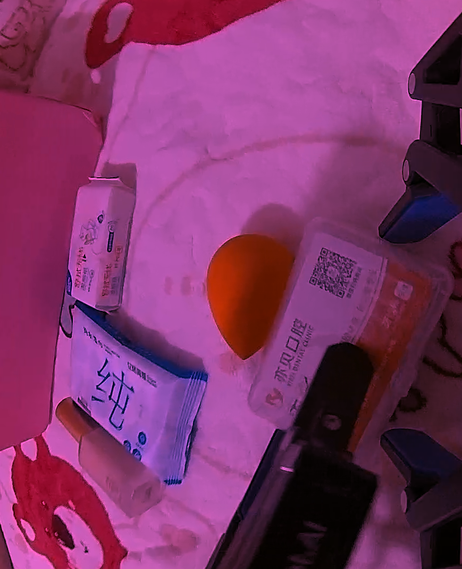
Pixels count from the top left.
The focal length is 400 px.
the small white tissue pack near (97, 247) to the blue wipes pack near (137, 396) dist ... 9 cm
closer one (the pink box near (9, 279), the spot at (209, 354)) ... the spot at (209, 354)
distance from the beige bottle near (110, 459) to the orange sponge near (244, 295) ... 16 cm
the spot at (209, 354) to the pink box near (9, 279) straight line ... 15 cm
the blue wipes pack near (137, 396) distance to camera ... 23 cm
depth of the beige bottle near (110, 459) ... 24 cm
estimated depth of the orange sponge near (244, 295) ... 17 cm
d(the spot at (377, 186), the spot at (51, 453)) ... 36 cm
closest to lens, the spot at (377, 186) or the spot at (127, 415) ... the spot at (377, 186)
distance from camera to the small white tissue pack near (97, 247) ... 24 cm
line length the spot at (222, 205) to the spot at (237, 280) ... 5 cm
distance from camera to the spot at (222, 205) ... 20 cm
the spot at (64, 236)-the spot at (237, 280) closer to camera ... the spot at (237, 280)
